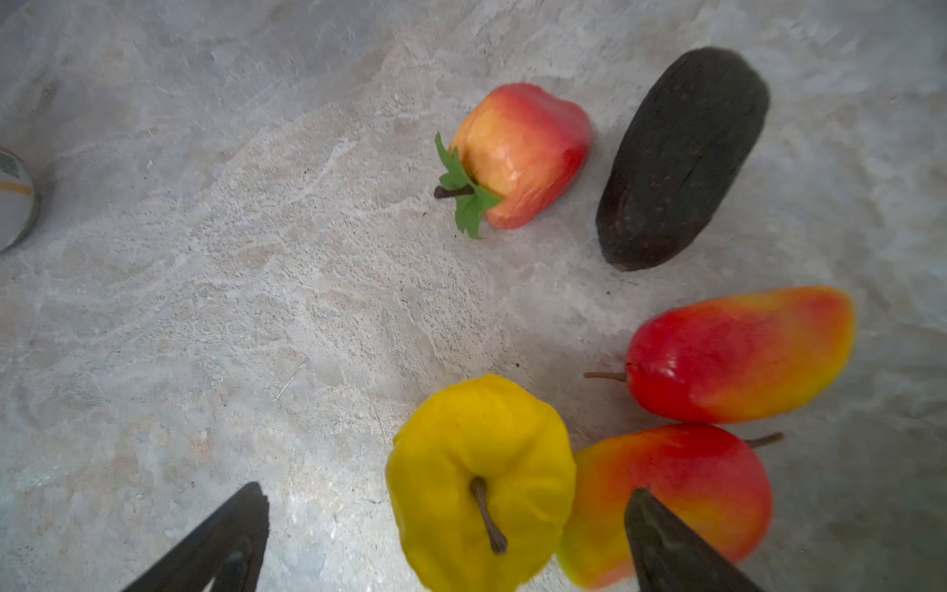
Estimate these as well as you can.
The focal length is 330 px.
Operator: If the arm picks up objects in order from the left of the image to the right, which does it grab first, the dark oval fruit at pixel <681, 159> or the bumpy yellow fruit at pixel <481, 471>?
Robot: The bumpy yellow fruit
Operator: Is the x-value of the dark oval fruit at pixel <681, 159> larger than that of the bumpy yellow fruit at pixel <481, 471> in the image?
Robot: Yes
